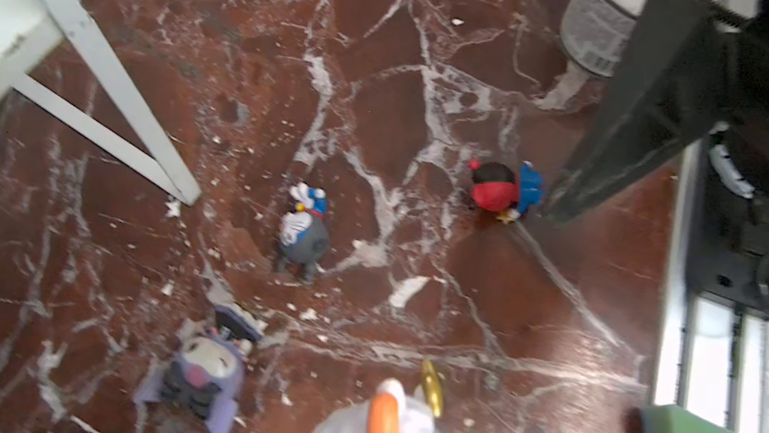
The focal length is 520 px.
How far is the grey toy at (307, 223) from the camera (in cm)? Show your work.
Physical size ≈ 4.7 cm
Opposite edges: (295, 264), (319, 188)
Size in pixels = sqrt((319 - 295)^2 + (264 - 188)^2) = 80 px
Depth = focal length * physical size / size in pixels = 520 * 4.7 / 80 = 30.6 cm
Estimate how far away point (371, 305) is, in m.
0.316
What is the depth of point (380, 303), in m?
0.316
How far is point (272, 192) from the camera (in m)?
0.340
